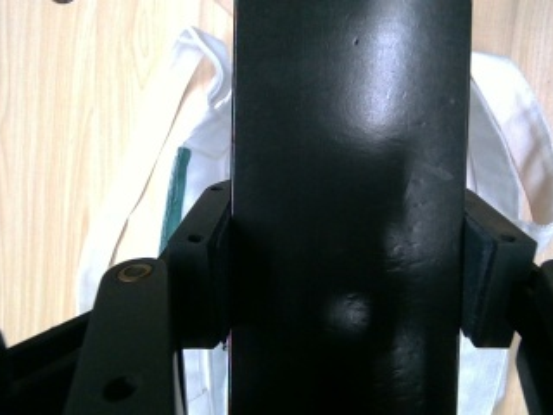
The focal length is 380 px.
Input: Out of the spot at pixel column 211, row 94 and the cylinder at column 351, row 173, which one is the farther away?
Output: spot at pixel column 211, row 94
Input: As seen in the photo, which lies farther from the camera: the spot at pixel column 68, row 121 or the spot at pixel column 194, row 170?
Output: spot at pixel column 68, row 121
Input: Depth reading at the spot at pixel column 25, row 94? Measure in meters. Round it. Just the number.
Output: 0.37
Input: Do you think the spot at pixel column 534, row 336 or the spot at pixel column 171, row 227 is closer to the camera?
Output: spot at pixel column 534, row 336
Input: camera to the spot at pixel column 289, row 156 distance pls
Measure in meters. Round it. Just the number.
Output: 0.08
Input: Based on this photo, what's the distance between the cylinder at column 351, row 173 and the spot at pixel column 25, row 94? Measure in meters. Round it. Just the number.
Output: 0.39
